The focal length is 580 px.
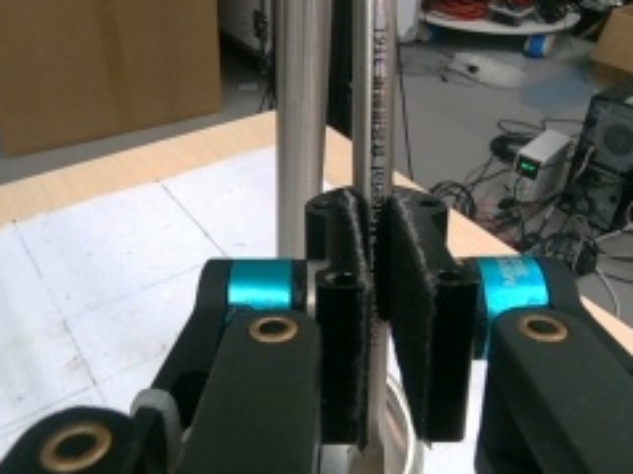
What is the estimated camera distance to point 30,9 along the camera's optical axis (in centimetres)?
152.4

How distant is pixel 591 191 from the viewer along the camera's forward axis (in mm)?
1577

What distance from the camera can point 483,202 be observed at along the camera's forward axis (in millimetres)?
1736

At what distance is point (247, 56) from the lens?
93.58 inches

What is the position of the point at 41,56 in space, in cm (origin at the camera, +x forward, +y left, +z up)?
(160.6, 78.3, 51.2)

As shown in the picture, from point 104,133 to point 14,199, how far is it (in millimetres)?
1395

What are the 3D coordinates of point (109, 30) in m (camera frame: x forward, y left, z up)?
(1.655, 0.605, 0.605)

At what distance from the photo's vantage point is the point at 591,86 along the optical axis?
2.46 metres

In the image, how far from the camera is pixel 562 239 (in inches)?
61.78

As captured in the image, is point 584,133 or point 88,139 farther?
point 88,139

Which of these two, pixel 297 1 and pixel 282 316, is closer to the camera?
pixel 282 316

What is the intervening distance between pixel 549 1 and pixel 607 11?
293 mm

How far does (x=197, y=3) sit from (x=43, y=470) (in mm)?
1873

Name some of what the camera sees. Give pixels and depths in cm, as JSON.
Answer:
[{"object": "stem", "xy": [374, 99], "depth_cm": 10.5}]

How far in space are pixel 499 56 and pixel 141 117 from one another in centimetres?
173.2

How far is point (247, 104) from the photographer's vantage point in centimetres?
206.2

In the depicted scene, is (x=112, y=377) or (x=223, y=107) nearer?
(x=112, y=377)

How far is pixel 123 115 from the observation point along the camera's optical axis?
5.967ft
